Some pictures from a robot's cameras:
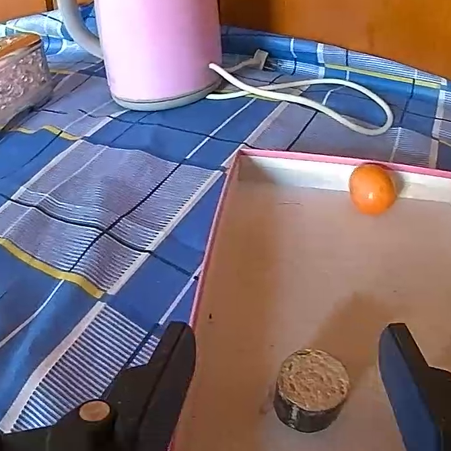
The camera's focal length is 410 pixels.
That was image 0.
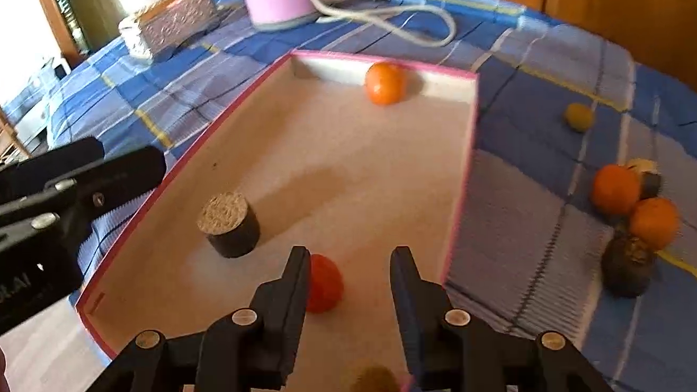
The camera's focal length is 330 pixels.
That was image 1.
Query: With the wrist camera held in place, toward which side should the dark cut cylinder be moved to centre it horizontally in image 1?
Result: right
